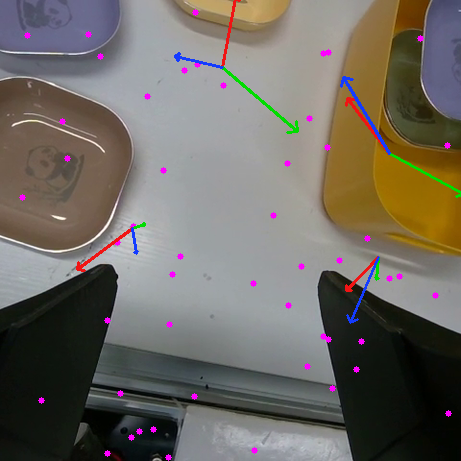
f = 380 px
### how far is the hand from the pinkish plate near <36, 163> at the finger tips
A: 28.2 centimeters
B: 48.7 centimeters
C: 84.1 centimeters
A

